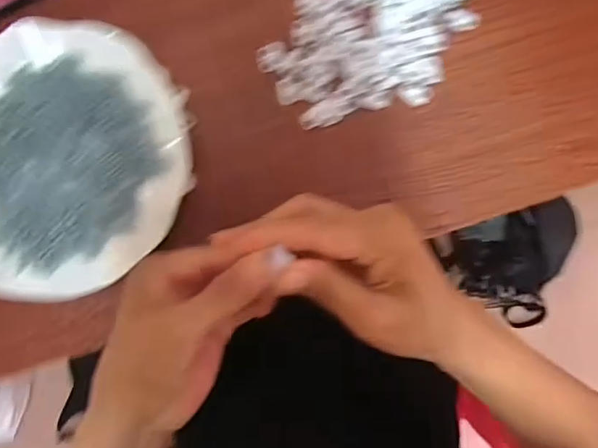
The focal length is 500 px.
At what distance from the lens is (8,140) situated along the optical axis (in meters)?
0.337

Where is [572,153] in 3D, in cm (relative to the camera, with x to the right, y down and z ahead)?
(19.7, -5.1, 36.2)

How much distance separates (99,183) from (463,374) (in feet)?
0.885

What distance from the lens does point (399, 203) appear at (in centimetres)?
35.9

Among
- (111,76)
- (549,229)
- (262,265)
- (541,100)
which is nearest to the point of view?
(262,265)

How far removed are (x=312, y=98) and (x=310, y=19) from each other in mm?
59

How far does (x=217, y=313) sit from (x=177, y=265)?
0.038m

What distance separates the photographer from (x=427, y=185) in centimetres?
36.2

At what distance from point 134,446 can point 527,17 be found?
0.399 metres

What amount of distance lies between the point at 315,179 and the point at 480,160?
12.2 cm

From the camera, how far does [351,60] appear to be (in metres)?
0.360

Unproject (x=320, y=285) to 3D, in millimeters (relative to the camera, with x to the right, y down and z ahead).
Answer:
(11, 32, 256)

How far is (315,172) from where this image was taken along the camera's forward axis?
0.382 metres

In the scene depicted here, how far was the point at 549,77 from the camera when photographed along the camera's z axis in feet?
1.249

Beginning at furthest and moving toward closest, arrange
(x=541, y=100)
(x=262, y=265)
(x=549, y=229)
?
1. (x=549, y=229)
2. (x=541, y=100)
3. (x=262, y=265)

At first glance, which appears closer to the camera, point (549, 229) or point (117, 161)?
point (117, 161)

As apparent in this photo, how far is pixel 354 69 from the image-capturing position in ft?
1.181

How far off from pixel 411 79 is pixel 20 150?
27.8 centimetres

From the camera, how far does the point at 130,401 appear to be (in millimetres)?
242

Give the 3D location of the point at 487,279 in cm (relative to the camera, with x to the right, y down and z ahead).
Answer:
(29.7, 8.7, 79.3)

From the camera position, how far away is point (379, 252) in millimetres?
249

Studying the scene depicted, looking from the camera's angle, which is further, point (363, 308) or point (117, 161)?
point (117, 161)

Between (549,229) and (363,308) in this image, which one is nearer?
(363,308)
